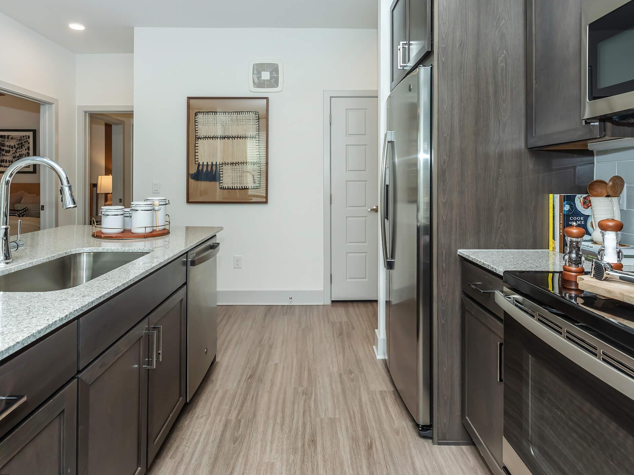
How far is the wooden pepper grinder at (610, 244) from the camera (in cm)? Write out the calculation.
Endpoints: (613, 219), (613, 269)
Real size ≈ 16.7 cm
Size in the image = 269 - 219 = 50 px
Focal length ≈ 390 px
Distance from the camera = focal length * real size / size in the image = 390 * 16.7 / 50 = 130.3 cm
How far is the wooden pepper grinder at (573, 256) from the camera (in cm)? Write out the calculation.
Endpoints: (574, 225), (573, 287)
Real size ≈ 19.9 cm
Size in the image = sqrt((574 - 573)^2 + (287 - 225)^2) = 62 px
Distance from the camera = focal length * real size / size in the image = 390 * 19.9 / 62 = 125.2 cm
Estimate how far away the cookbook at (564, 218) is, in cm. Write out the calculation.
Endpoints: (563, 194), (563, 253)
Real size ≈ 25.7 cm
Size in the image = 253 - 194 = 59 px
Distance from the camera = focal length * real size / size in the image = 390 * 25.7 / 59 = 169.9 cm
